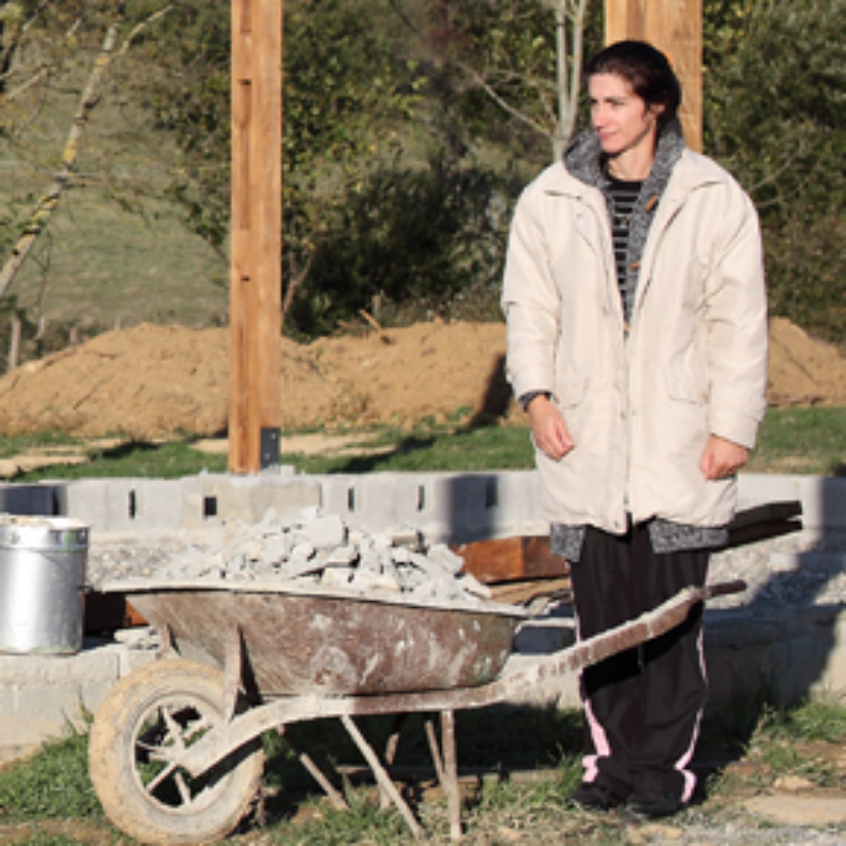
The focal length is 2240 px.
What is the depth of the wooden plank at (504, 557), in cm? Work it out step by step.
Edge pixels: (465, 569), (562, 558)
Physical span ≈ 29.6 cm
Apparent span = sqrt((562 - 465)^2 + (569 - 558)^2) = 98 px
Depth = focal length * physical span / apparent span = 2240 * 29.6 / 98 = 676.6 cm
